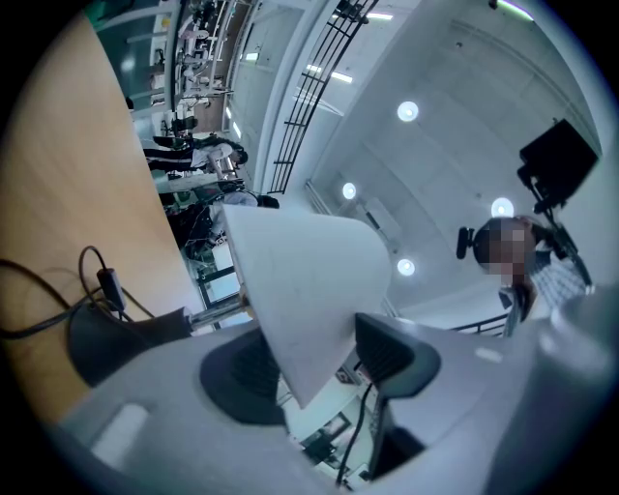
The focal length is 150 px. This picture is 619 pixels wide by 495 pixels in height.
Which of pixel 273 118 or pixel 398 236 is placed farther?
pixel 398 236

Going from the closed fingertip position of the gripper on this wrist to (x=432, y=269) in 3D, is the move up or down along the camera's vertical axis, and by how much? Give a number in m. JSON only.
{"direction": "down", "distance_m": 0.607}

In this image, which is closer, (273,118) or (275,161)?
(273,118)

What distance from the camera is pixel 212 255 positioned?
11.492 ft

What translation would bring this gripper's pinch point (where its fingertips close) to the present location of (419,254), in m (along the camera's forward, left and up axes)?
(3.616, -3.033, -0.195)

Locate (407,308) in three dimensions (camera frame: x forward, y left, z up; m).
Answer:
(3.854, -2.856, -1.941)

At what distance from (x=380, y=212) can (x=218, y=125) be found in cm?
619.1

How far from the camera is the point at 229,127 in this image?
4.013 meters

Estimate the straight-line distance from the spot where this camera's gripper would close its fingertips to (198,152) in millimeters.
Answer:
2029

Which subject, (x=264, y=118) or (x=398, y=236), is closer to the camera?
(x=264, y=118)

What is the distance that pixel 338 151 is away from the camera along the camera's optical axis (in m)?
4.367

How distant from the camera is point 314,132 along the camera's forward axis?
365.5 cm

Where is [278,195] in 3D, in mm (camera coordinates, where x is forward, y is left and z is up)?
(4984, 1331, 1821)

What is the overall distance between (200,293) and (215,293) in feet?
1.200

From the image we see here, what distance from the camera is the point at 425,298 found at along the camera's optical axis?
147.37 inches

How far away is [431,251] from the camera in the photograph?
3431 millimetres

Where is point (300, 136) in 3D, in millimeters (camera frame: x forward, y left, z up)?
(3546, 421, 3112)

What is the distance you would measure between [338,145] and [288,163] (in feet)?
5.796

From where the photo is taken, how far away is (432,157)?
2.786 metres

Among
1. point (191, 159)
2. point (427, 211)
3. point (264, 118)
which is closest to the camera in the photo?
point (191, 159)

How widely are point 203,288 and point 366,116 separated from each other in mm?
6620

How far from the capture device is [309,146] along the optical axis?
13.079ft

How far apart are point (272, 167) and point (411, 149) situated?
3958mm

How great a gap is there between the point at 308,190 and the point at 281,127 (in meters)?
2.699

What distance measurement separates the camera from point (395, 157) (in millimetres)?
3526

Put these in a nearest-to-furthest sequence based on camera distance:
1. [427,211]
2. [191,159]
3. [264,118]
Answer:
[191,159]
[264,118]
[427,211]

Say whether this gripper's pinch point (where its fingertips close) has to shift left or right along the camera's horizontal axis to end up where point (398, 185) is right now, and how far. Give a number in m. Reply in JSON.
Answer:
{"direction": "right", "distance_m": 2.417}
